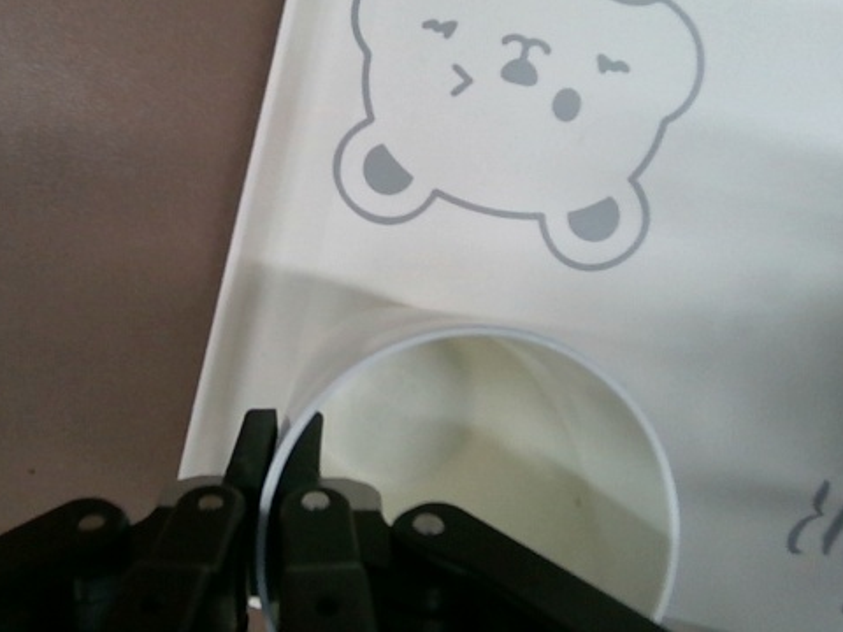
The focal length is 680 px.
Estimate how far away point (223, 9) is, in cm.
20.5
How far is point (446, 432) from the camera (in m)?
0.20
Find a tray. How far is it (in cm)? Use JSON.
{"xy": [573, 113], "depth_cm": 20.0}
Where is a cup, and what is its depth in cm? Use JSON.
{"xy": [480, 416], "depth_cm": 20.4}
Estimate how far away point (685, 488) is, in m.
0.20
